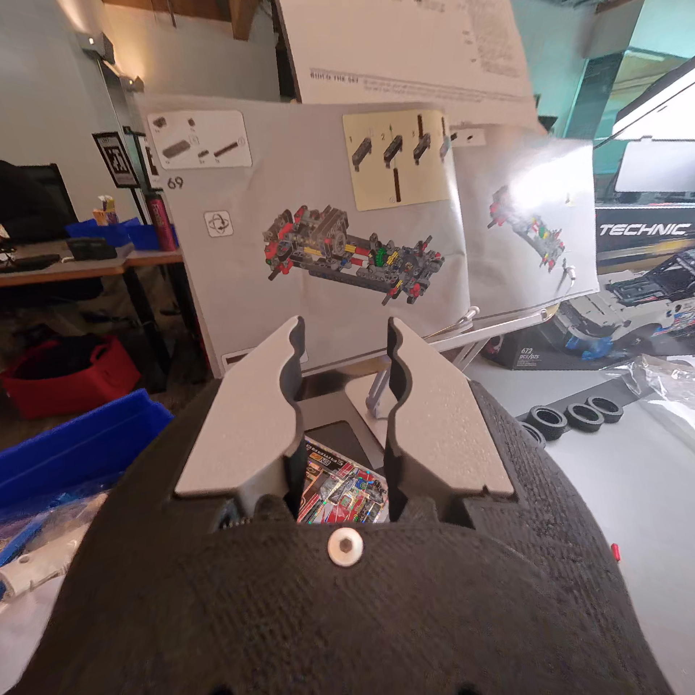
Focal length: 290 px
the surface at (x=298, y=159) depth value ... 20.7 cm.
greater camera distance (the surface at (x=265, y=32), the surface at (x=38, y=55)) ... The surface at (x=265, y=32).
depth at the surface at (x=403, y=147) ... 23.2 cm.
